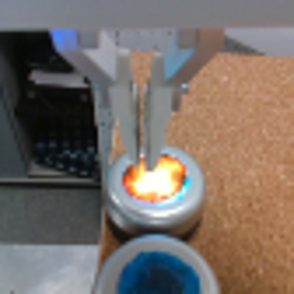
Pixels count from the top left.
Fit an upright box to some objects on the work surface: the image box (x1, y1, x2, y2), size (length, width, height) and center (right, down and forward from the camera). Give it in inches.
1. silver metal can: [105, 147, 206, 234], [2.6, 2.3, 1.5], [0.2, 1.4, 9.8] in

